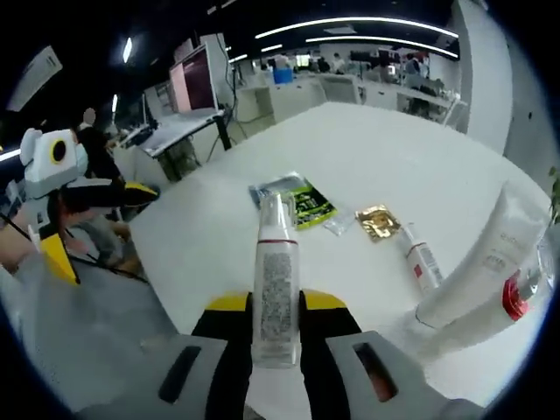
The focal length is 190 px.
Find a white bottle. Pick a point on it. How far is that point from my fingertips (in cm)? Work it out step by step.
Where the fingertips would meet: pixel (291, 286), depth ≈ 12.8 cm
White bottle: pixel (276, 264), depth ≈ 10.9 cm
Forward = object depth - fingertip depth = 10.9 - 12.8 = -1.9 cm
Right of the fingertips ≈ -1.1 cm
Down from the fingertips ≈ -2.3 cm
Total distance = √(forward² + right² + down²) = √((-1.9)² + (-1.1)² + (-2.3)²) = 3.2 cm
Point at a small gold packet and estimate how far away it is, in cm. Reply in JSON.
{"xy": [378, 222], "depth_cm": 26.5}
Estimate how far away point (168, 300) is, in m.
0.224
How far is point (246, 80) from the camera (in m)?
2.923
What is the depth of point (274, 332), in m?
0.090
